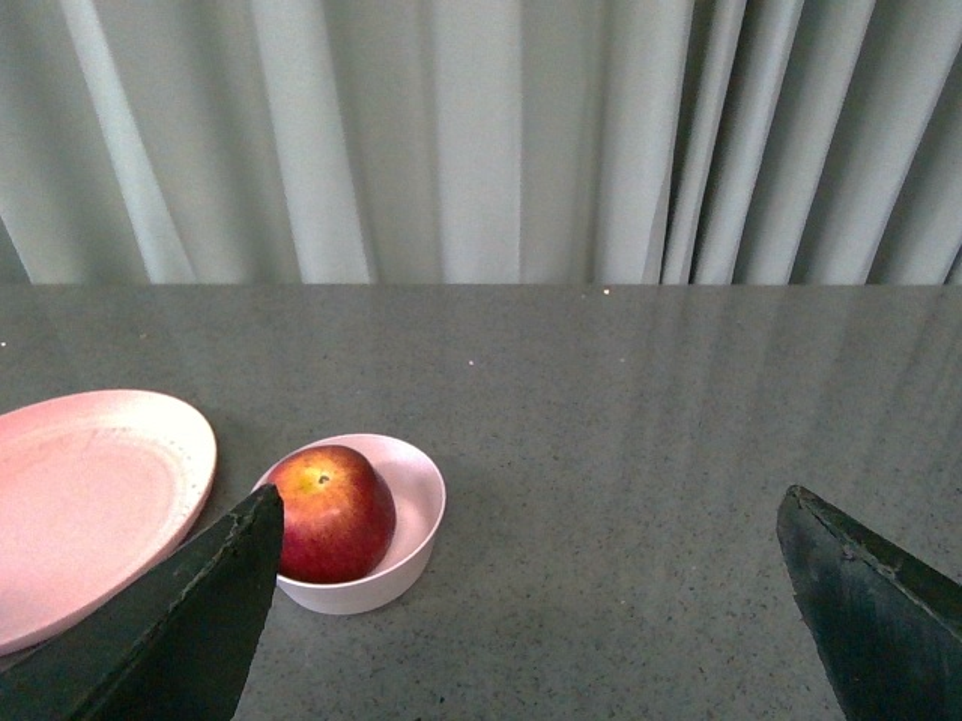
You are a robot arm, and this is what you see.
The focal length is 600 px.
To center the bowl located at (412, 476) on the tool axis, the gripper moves 5.5 cm left and 19.6 cm down.
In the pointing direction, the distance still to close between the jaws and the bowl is 23.7 cm.
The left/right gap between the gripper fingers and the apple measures 8.8 cm left.
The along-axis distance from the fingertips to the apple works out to 17.4 cm.
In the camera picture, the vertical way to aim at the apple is down.
